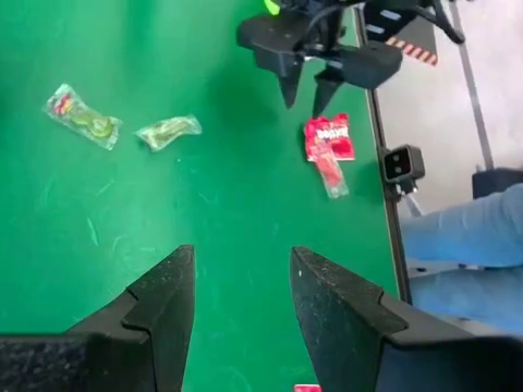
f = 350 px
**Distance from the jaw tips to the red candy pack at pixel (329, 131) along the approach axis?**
The remaining forward travel before the fingers are even with the red candy pack at pixel (329, 131) is 39.5 centimetres.

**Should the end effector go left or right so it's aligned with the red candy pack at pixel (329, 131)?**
To reach the red candy pack at pixel (329, 131), the hand has to go right.

